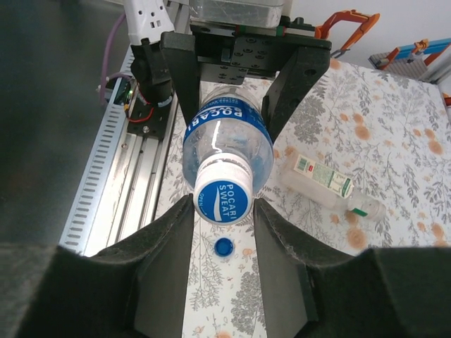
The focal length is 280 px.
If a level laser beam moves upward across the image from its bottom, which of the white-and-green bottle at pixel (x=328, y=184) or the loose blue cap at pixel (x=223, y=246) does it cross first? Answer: the loose blue cap
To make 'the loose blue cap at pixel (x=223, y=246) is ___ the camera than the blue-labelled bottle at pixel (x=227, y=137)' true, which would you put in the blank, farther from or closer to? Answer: farther from
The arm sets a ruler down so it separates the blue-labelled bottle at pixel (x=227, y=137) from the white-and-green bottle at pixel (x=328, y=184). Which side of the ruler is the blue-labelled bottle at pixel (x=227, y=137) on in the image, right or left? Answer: left
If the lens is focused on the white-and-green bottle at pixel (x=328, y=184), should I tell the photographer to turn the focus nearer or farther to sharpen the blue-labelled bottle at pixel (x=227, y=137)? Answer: nearer
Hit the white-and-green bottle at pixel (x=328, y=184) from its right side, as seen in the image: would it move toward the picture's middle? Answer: yes
